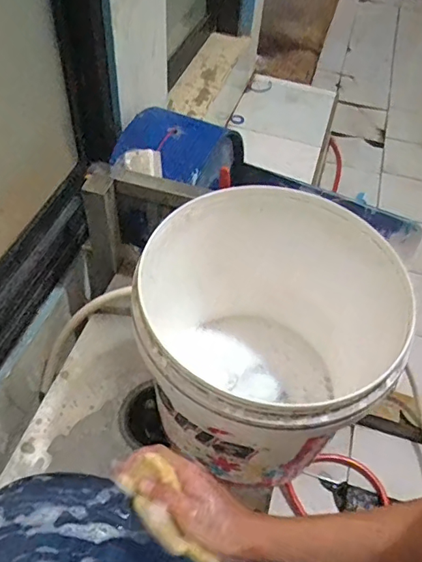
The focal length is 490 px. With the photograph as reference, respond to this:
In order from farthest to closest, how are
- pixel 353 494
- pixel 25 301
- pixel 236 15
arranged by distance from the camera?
pixel 236 15 > pixel 353 494 > pixel 25 301

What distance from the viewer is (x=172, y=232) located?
25.05 inches

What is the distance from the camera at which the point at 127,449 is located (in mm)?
730

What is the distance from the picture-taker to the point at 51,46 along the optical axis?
0.832m

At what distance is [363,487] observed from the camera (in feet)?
4.636

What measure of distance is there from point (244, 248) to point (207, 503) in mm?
353

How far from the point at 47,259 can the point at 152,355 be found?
1.613 feet

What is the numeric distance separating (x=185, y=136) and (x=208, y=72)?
0.975 meters

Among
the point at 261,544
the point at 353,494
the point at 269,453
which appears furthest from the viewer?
the point at 353,494

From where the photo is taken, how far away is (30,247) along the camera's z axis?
88.4 centimetres

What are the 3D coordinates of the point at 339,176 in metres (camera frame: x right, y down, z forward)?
(0.620, -0.503, 2.362)

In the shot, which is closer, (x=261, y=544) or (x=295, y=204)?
(x=261, y=544)

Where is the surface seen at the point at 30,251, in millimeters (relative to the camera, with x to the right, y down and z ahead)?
(-323, -53, 884)

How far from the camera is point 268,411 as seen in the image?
456 mm

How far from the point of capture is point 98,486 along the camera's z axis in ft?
1.534

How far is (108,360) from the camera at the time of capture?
32.24 inches

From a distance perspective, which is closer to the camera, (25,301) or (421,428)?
(25,301)

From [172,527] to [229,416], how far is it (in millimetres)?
105

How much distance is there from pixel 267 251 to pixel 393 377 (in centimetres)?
27.7

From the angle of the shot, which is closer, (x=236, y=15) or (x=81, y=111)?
(x=81, y=111)

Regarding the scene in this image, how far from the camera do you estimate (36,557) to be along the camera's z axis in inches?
16.01

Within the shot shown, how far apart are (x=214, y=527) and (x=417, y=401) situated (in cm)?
119.2

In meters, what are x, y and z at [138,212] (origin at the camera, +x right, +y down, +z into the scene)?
(-0.127, -0.120, 0.861)
